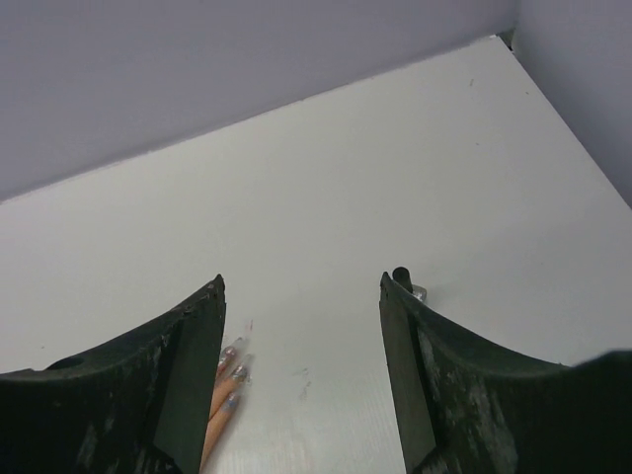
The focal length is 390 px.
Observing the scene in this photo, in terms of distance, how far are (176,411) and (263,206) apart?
1.300 ft

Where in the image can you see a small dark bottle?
(404, 277)

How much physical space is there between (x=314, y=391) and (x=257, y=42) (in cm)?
42.5

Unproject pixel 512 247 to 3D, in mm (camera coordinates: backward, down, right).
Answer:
(-379, 8, 190)

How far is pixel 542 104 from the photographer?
45.6 centimetres

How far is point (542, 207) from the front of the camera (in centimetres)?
39.1

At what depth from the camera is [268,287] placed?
424 mm

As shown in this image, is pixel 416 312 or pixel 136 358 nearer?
pixel 136 358

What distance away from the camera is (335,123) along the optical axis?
1.727 ft

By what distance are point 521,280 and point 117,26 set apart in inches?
20.60

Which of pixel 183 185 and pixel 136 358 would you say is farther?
pixel 183 185

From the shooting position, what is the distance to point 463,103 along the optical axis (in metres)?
0.49

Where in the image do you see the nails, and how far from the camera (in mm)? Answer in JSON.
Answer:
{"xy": [235, 371], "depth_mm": 376}

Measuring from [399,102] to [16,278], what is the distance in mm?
579

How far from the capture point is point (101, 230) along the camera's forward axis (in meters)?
0.54

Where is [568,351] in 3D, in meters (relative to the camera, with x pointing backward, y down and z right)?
(-0.322, 0.094, 0.210)

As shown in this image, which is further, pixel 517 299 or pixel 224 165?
pixel 224 165

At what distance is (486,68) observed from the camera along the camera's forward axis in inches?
19.99

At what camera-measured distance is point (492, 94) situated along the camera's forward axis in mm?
483
